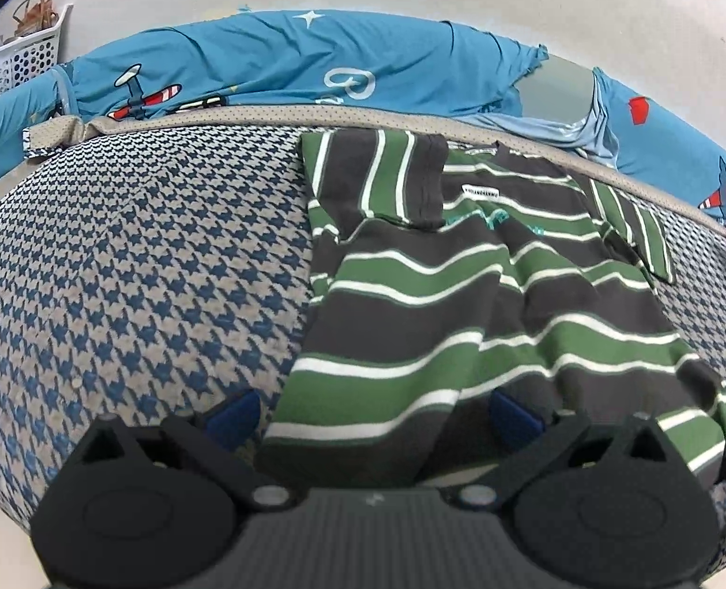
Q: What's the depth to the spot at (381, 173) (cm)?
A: about 30.9 cm
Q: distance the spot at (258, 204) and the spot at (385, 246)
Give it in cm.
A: about 13.5 cm
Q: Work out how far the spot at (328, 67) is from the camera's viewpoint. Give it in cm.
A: about 43.4 cm
